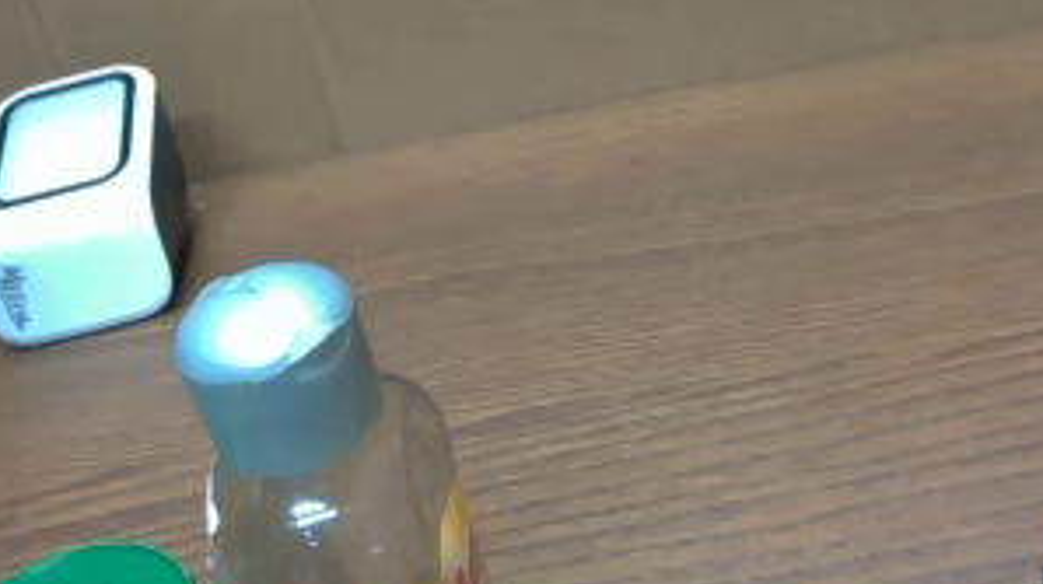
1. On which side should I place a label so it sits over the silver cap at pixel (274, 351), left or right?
left
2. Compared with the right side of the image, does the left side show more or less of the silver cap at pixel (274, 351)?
more
